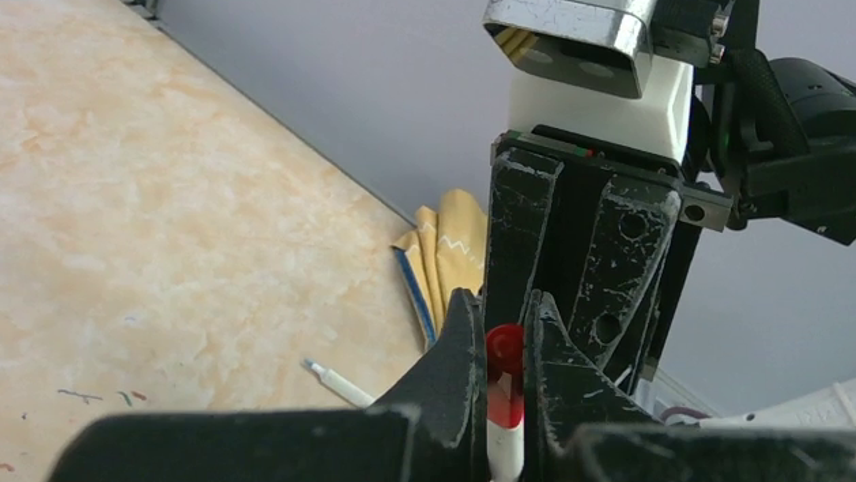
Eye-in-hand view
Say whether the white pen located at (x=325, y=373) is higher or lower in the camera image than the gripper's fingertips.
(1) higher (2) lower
(2) lower
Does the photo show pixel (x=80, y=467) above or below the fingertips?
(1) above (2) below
(2) below
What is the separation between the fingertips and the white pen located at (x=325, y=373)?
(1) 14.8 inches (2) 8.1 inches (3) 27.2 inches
(1) 14.8 inches
